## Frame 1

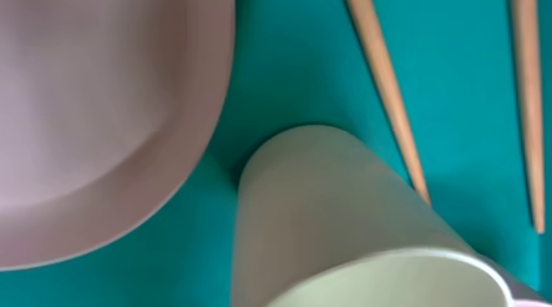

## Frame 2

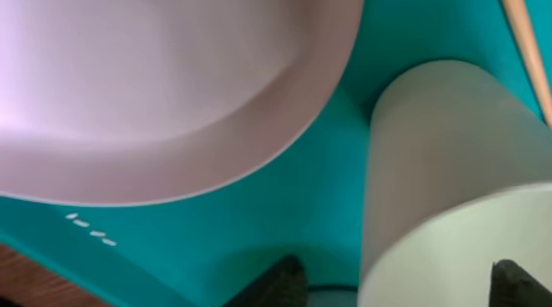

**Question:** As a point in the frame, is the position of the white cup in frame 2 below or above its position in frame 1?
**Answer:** above

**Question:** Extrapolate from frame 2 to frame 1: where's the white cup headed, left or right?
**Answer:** left

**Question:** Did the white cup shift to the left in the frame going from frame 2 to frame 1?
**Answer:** yes

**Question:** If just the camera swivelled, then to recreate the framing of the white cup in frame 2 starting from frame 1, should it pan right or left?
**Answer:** left

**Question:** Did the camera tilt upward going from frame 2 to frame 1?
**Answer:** yes

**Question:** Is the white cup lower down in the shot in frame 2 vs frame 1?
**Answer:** no

